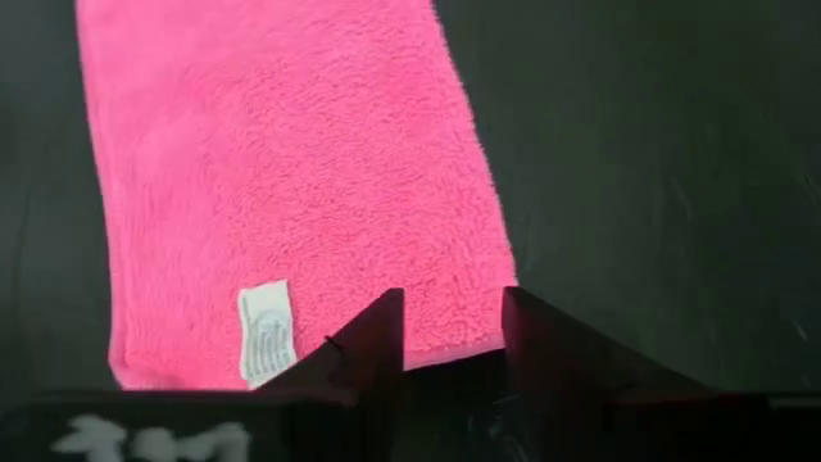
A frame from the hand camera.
> Can you confirm the pink towel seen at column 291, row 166 lies to the right of the end effector?
no
> From the gripper's perspective, how far above or below its aim is the pink towel?
0.9 inches up
> You're looking through the wrist camera. How would you move to aim straight at the white care label seen at column 266, row 318?
2.5 inches to the left and 1.0 inches down
> Would a 3 inches advance of the TCP along its approach vector fall short of the white care label seen at column 266, row 318?
no
